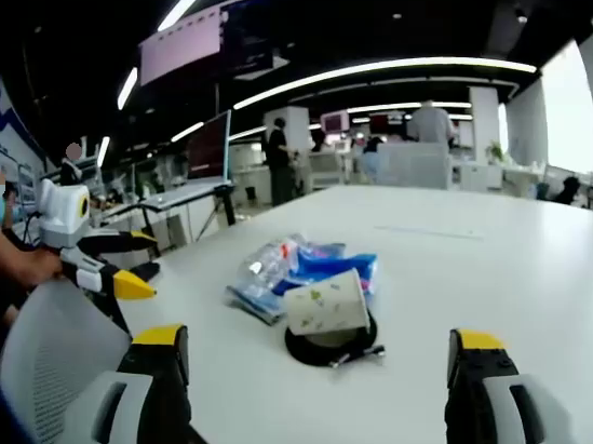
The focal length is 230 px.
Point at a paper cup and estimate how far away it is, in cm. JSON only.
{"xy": [329, 306], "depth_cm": 21.6}
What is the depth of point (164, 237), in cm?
179.8
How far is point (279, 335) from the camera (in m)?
0.263
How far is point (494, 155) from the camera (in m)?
2.510
